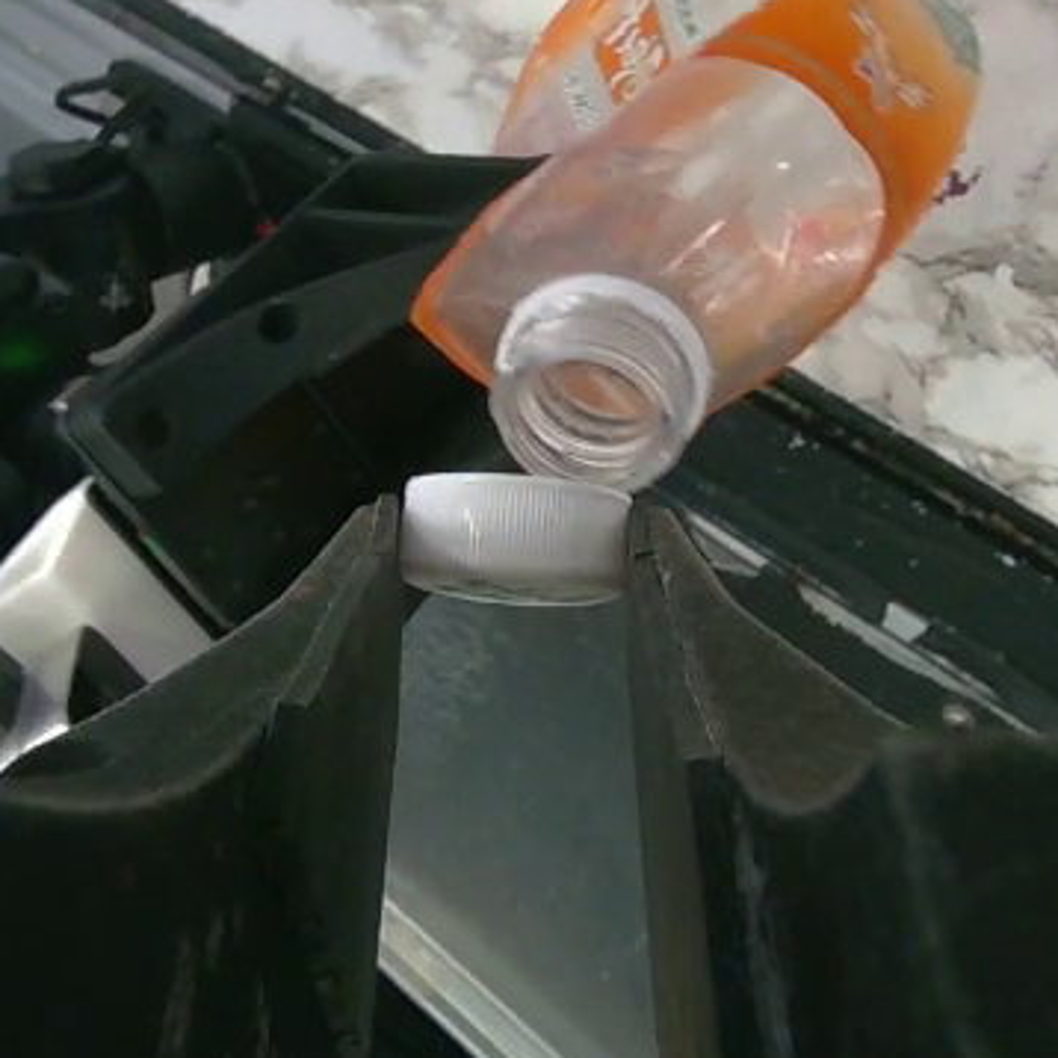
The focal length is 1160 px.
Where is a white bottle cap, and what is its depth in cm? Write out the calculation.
Location: (527, 542)
Edge pixels: (509, 601), (519, 477)
Size in pixels = sqrt((519 - 509)**2 + (601 - 477)**2) = 124 px
Real size ~ 1.6 cm
Depth = focal length * real size / size in pixels = 1160 * 1.6 / 124 = 15.0 cm
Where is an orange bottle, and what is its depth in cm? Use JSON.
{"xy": [752, 93], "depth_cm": 18.2}
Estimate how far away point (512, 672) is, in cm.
61.6
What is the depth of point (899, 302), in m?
0.408
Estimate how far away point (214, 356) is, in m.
0.235
